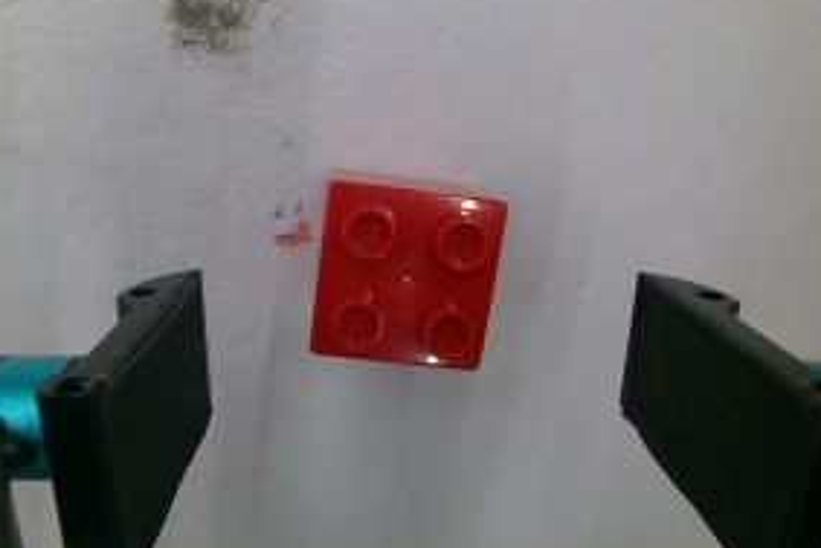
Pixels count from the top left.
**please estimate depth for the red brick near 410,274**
The depth is 11.0 cm.

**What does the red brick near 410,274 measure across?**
Approximately 3.0 cm.

